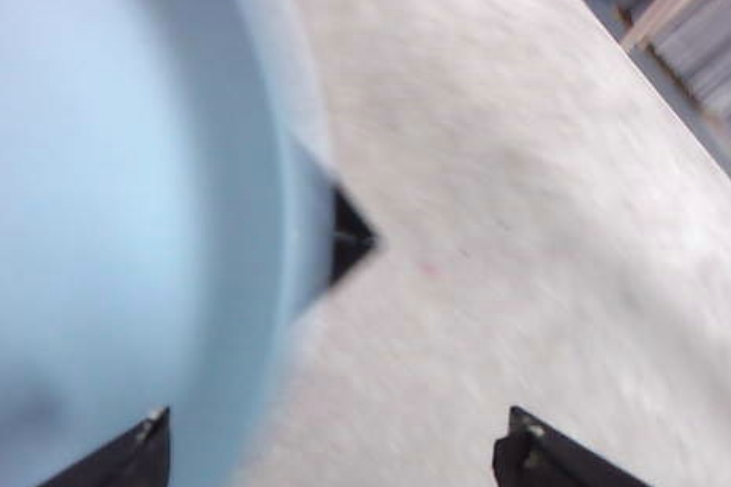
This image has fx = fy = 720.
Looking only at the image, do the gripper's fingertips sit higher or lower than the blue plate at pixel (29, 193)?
Lower

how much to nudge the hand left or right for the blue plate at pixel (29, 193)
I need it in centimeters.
Left: 8.7 centimeters

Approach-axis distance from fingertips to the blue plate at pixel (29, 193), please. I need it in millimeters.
About 84 millimeters

